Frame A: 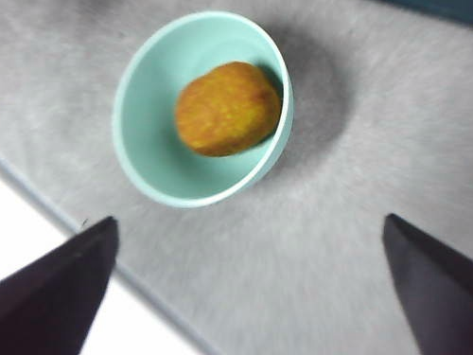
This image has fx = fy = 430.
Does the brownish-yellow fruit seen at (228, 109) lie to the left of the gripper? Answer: yep
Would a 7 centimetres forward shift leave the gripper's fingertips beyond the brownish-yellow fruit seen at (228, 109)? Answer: nope
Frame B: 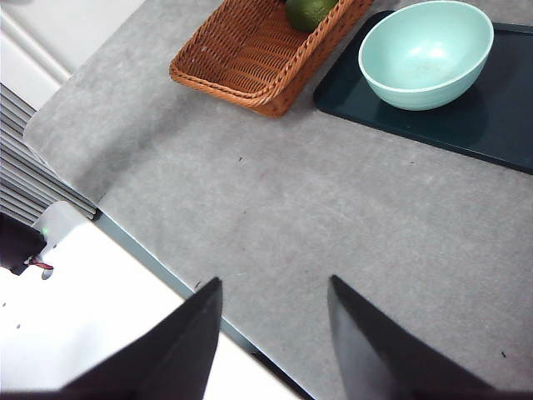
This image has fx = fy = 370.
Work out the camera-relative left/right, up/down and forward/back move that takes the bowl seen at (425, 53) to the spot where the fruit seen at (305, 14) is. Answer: left: 12.4 centimetres, then up: 7.0 centimetres, then forward: 5.5 centimetres
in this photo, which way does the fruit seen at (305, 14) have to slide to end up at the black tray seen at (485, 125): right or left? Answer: right
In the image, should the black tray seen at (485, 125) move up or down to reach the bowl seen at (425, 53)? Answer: up
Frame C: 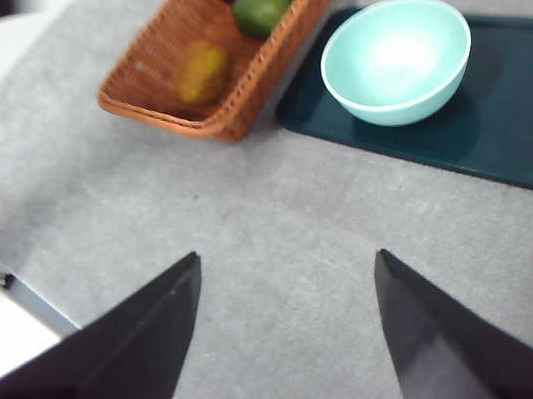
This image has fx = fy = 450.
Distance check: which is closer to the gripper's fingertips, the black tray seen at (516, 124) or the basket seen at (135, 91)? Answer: the black tray
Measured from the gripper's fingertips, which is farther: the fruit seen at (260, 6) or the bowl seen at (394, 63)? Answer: the fruit
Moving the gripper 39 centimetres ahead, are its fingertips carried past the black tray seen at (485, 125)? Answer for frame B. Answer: yep
